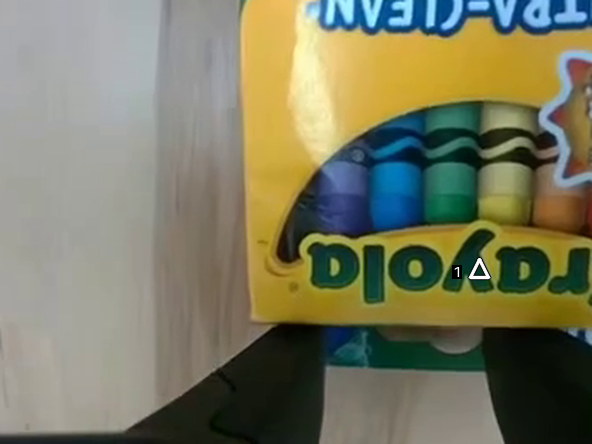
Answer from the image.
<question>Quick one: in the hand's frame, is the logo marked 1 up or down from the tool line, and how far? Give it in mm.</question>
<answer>It's 22mm up.</answer>
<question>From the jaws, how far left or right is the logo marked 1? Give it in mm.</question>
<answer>Should be 9mm to the right.</answer>
